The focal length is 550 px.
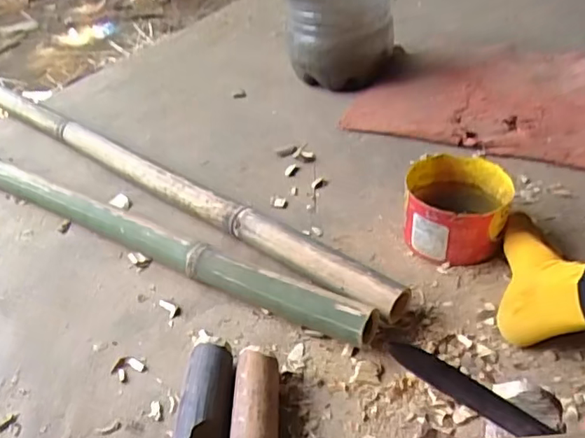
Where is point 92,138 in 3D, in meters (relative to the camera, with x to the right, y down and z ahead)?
(-0.399, -0.161, 1.090)

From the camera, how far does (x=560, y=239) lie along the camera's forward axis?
805 millimetres

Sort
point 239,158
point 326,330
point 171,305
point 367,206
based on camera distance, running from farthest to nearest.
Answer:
1. point 239,158
2. point 367,206
3. point 171,305
4. point 326,330

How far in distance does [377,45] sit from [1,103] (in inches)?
34.10

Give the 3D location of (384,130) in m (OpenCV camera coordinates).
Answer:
(0.172, -0.165, 1.046)

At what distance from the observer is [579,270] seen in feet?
2.034

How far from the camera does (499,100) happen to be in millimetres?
1038

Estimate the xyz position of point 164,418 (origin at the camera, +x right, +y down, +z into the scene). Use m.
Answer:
(-0.152, 0.238, 0.647)

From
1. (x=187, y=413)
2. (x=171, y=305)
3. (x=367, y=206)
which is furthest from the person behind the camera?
(x=367, y=206)

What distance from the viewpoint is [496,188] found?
2.670 feet

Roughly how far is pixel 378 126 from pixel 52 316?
65.9cm

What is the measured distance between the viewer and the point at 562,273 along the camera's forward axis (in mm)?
636

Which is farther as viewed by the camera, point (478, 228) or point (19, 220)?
point (19, 220)

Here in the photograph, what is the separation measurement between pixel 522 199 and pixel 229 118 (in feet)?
2.305

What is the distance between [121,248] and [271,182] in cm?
28.4

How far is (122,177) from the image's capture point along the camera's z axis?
1.037 metres

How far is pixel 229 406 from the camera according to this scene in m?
0.615

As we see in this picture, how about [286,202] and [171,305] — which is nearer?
[171,305]

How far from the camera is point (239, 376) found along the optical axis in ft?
2.068

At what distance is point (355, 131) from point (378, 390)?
555mm

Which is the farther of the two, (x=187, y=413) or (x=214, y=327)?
(x=214, y=327)

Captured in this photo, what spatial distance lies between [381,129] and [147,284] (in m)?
0.521

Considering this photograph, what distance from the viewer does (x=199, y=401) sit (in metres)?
0.599
